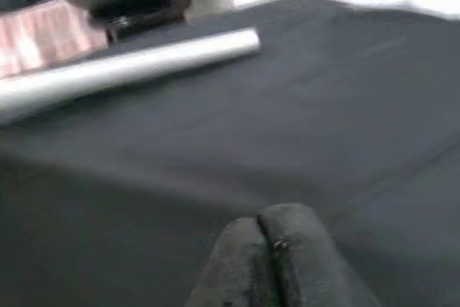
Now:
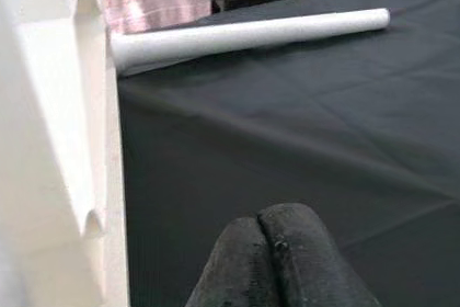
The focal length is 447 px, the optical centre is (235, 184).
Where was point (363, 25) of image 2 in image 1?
[233, 52]
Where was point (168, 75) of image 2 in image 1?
[36, 121]
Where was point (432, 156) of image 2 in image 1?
[279, 182]
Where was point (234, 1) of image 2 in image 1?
[127, 29]
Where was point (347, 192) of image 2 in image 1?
[195, 231]
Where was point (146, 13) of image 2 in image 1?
[40, 48]
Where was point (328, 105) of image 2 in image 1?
[190, 139]
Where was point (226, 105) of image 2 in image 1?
[90, 150]
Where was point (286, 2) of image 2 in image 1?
[167, 31]
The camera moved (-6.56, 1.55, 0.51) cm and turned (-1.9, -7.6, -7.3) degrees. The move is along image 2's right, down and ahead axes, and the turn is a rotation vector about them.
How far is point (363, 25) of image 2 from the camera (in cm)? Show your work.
In image 1: (233, 52)
Lens distortion: small
With the camera's turn undone = (233, 52) rotated by (1.9, 7.6, 7.3) degrees = (311, 39)
Parallax in x = 311 - 363 = -52 px
Pixels from centre = 311 - 235 = 76 px
Depth = (focal length · move right - pixels from centre · move ahead) / parallax = (447 · (-6.56) - 76 · 0.51) / (-52) = (-2932.32 - 38.76) / (-52) = -2971.08 / (-52) = 57.1 cm
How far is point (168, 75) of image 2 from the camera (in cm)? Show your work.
In image 1: (36, 121)
Lens distortion: small
With the camera's turn undone = (36, 121) rotated by (1.9, 7.6, 7.3) degrees = (112, 89)
Parallax in x = 112 - 168 = -56 px
Pixels from centre = 112 - 235 = -123 px
Depth = (focal length · move right - pixels from centre · move ahead) / parallax = (447 · (-6.56) - (-123) · 0.51) / (-56) = (-2932.32 - (-62.73)) / (-56) = -2869.59 / (-56) = 51.2 cm
